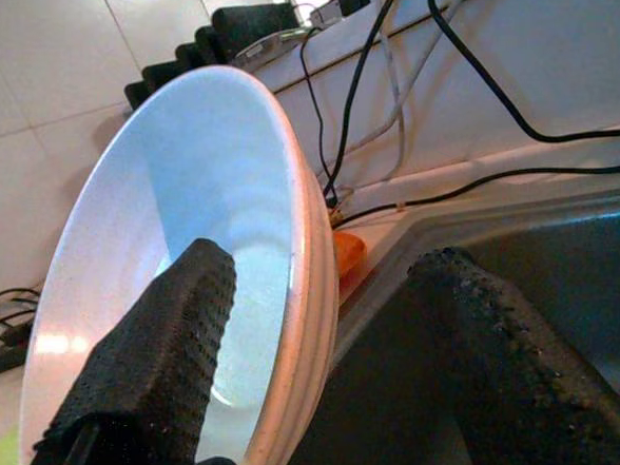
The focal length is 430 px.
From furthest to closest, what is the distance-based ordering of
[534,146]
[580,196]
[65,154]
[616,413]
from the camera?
[65,154]
[534,146]
[580,196]
[616,413]

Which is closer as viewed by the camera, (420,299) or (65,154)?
(420,299)

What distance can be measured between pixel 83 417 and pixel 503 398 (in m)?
0.06

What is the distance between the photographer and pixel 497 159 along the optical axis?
460 mm

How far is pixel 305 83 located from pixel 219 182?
40.4 centimetres

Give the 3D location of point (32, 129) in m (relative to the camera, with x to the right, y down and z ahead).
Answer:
(-0.525, -0.195, 0.774)

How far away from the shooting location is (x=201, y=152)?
6.82 inches

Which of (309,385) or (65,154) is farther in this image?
(65,154)

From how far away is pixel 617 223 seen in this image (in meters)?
0.34

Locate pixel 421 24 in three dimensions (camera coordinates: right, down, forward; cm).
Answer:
(11.3, -21.2, 42.9)

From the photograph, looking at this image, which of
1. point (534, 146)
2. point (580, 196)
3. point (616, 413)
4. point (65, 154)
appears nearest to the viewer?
point (616, 413)

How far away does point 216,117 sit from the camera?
0.511ft

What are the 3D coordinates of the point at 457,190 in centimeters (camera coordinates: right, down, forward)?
(17.1, -4.9, 49.3)

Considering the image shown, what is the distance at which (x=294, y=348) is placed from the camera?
2.94 inches

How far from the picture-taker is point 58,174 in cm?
80.2

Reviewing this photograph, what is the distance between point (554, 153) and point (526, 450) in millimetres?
430

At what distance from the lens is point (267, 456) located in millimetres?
78

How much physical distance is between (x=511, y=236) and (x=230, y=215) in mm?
299

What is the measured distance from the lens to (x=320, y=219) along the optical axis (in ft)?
0.33

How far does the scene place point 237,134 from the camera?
0.15 m

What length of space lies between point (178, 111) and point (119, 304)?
103mm

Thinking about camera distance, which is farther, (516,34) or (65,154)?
(65,154)

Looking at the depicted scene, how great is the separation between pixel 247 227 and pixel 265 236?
1.3 cm
